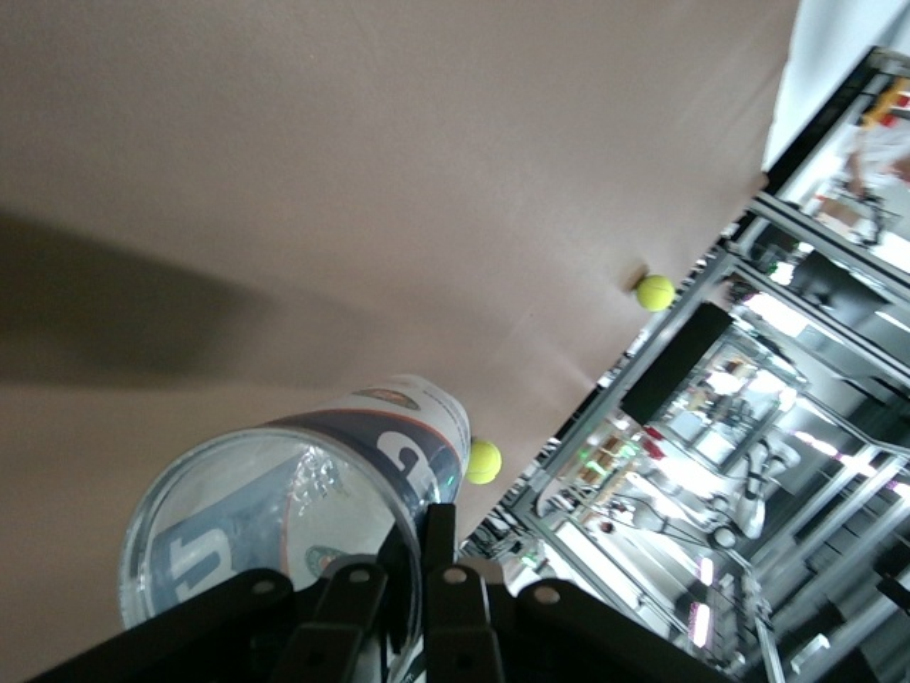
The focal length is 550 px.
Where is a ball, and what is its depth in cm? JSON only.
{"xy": [485, 463], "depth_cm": 86.1}
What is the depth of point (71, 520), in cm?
33.3
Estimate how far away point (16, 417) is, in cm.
25.9
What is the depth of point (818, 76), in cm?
105.0
